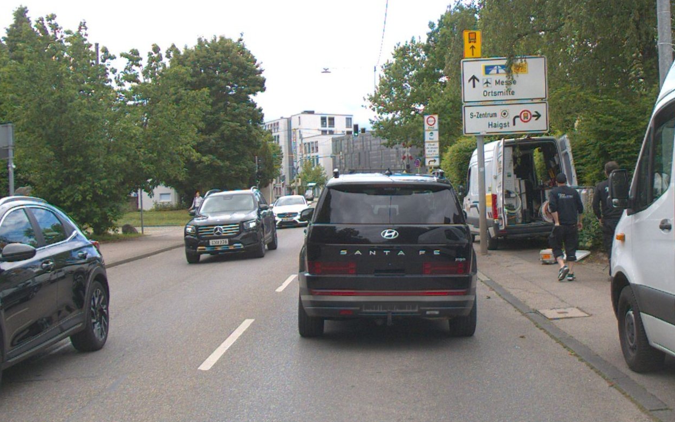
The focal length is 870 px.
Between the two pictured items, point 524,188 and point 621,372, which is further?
point 524,188

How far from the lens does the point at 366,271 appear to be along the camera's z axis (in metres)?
8.31

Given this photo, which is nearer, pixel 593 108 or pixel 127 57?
pixel 593 108

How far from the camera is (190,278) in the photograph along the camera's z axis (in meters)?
16.7

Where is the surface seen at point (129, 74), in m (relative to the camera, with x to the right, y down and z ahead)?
(-7.13, -4.46, 30.28)

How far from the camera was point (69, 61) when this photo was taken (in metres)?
28.6

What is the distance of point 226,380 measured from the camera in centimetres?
732

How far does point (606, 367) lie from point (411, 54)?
56199 mm

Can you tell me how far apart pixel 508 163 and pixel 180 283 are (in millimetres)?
8746

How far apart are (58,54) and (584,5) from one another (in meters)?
18.4

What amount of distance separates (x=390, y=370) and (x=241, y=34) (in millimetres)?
53766

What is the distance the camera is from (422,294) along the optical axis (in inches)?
327

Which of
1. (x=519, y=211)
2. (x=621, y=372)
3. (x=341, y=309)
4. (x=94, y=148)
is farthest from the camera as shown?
(x=94, y=148)

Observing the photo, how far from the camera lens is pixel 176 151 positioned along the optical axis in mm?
34837

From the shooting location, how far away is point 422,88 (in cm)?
5908

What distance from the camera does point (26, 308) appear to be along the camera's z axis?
22.8ft

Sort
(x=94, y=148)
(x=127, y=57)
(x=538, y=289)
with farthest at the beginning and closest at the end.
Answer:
(x=127, y=57) → (x=94, y=148) → (x=538, y=289)

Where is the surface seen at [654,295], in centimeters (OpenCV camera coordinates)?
(244, 63, 659)

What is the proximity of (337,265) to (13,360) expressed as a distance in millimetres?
3020

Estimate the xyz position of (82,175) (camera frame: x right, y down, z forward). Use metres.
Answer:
(-8.77, -1.17, 30.64)

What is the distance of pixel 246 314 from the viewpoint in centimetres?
1098

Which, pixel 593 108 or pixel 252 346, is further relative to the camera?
pixel 593 108

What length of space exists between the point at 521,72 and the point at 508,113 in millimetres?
979
